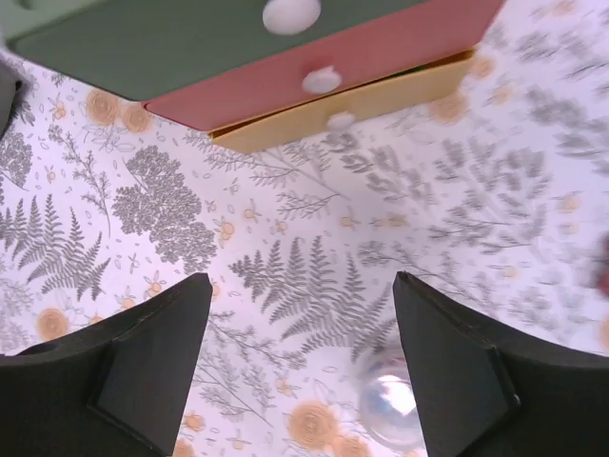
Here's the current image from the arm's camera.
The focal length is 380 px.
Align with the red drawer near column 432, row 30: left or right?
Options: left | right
right
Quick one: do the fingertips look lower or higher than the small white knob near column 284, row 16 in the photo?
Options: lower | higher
lower
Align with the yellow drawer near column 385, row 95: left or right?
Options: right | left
right
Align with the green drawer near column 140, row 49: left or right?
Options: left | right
left
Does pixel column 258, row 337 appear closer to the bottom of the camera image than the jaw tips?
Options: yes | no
yes
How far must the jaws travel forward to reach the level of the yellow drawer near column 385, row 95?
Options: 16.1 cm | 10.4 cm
16.1 cm
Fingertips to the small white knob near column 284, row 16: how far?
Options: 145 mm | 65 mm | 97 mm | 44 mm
97 mm
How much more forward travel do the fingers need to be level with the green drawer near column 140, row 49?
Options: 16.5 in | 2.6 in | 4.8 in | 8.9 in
2.6 in
